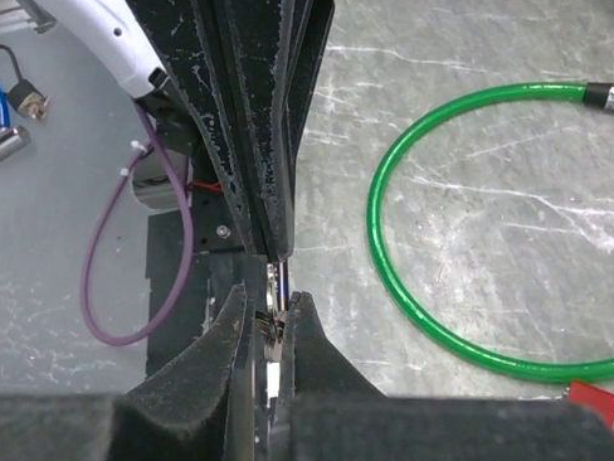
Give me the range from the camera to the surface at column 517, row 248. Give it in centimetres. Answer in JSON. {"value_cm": 44.7}
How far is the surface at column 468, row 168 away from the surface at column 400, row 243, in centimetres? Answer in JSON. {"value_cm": 9.3}
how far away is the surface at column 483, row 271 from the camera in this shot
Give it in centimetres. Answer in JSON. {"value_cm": 44.5}
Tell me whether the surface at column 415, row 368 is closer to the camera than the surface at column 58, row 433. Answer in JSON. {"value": false}
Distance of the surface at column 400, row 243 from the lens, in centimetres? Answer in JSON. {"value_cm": 47.0}
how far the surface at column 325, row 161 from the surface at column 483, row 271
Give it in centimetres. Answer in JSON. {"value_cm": 17.7}
